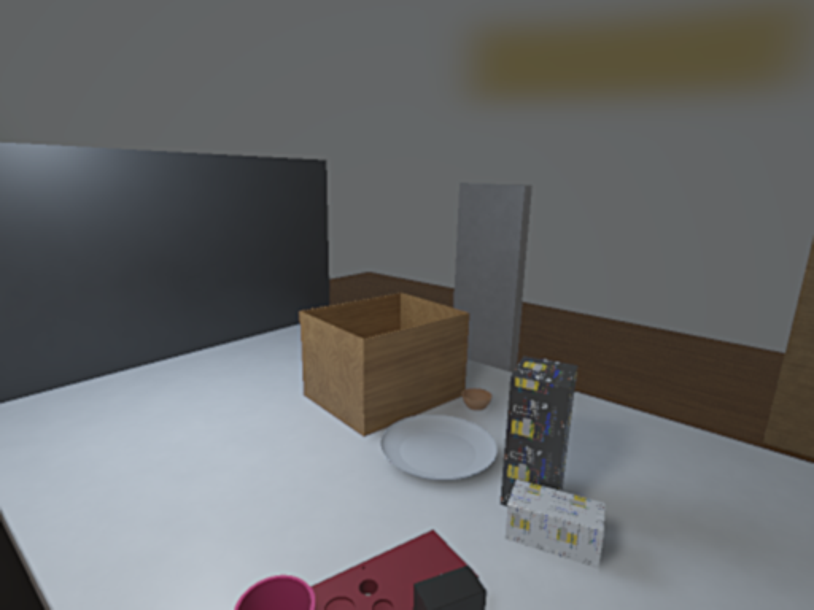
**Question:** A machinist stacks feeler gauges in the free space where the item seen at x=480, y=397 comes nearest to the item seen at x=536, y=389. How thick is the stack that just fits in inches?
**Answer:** 8.5 in

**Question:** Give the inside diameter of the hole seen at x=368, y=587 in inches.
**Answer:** 0.9 in

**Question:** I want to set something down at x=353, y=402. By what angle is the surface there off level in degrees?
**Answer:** 90 degrees

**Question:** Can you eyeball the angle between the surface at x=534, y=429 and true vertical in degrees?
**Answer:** 0 degrees

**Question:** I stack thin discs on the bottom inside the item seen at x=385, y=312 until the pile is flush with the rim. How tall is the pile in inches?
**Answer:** 7.7 in

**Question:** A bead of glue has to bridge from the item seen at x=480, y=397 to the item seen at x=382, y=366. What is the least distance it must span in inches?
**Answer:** 0.7 in

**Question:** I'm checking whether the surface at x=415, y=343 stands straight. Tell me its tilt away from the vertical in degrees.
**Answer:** 0 degrees

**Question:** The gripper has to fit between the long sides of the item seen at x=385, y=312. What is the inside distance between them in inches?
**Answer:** 9.0 in

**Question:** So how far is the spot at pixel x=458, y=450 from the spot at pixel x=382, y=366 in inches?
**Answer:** 8.2 in

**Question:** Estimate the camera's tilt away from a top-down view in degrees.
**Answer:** 75 degrees

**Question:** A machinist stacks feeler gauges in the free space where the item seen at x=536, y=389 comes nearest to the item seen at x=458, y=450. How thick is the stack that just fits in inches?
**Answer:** 1.3 in

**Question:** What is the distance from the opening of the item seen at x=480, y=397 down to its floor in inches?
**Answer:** 0.9 in

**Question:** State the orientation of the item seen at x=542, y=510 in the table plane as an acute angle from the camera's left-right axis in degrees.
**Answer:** 24 degrees

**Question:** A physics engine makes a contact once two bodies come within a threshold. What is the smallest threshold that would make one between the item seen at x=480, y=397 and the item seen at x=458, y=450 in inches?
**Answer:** 2.8 in

